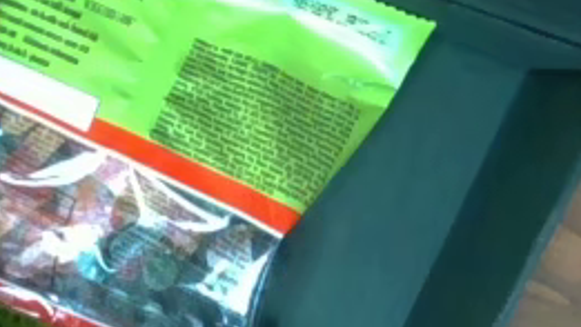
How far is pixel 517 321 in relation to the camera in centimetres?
27.4

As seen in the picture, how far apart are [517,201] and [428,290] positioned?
59 mm

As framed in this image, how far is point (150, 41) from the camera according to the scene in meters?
0.241

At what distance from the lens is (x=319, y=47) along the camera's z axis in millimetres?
238

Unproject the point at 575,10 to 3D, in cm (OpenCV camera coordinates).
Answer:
(6.1, -3.4, 17.7)

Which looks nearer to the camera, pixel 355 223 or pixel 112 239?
pixel 112 239

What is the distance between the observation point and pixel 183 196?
239 millimetres

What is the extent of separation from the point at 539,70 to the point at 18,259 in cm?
18.4

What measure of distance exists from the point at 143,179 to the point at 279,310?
75 mm

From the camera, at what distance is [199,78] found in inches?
9.46

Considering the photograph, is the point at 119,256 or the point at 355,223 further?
the point at 355,223

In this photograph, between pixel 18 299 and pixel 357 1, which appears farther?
pixel 18 299

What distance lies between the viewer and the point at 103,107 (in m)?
0.239

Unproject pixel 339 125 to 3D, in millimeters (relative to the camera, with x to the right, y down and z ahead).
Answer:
(14, -12, 237)

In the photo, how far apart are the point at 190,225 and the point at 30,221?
0.194 feet

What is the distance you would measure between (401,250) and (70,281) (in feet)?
0.390

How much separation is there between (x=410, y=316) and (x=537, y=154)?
0.082 m

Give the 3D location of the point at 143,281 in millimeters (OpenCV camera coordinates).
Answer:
(-51, 41, 246)

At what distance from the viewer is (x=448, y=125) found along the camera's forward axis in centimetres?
26.2

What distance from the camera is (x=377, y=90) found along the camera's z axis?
0.786 feet

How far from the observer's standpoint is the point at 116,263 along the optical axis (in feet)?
0.805
